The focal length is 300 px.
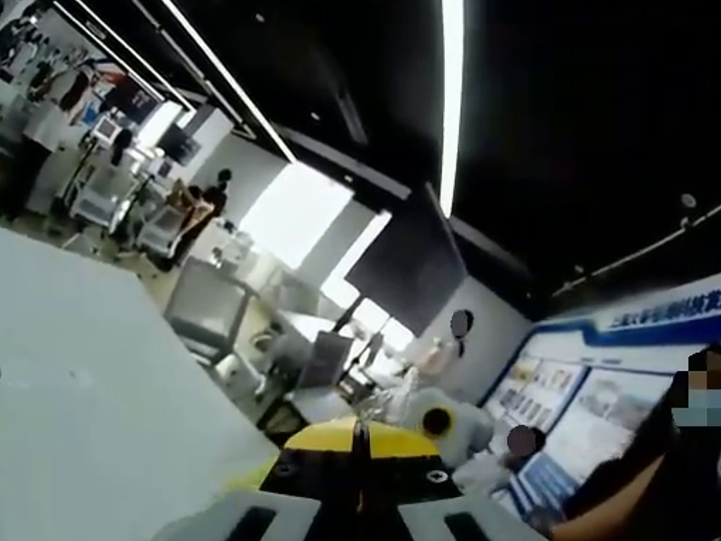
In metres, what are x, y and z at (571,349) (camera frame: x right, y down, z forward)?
(2.089, 0.759, 2.359)

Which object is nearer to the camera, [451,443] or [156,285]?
[451,443]

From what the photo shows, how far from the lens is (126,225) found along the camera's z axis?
267.1cm

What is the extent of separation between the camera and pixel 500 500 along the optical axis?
153.9cm

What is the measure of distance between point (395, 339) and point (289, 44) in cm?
421.9

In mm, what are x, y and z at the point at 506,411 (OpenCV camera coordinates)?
(1629, 1560, 2796)

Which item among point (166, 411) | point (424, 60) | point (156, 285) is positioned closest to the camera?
point (166, 411)

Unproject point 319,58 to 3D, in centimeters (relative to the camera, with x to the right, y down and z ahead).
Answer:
(-42.5, -218.4, 250.6)

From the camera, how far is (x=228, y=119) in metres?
5.483

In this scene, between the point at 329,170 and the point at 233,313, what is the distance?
457.4 cm

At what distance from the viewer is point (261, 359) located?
2.304m

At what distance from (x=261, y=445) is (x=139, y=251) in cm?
296.0

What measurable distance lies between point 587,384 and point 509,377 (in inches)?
76.34

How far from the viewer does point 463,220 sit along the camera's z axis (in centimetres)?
379.4

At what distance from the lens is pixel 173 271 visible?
335.0 centimetres

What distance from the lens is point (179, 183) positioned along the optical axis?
2.352m

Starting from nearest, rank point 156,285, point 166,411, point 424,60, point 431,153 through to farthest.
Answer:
point 166,411
point 424,60
point 156,285
point 431,153

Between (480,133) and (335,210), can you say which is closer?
(480,133)

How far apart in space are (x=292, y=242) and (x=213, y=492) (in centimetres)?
508.7

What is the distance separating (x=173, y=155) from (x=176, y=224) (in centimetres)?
106.8

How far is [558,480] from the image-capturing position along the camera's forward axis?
46.52 inches

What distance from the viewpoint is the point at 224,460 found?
0.542 meters

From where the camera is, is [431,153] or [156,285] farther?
[431,153]
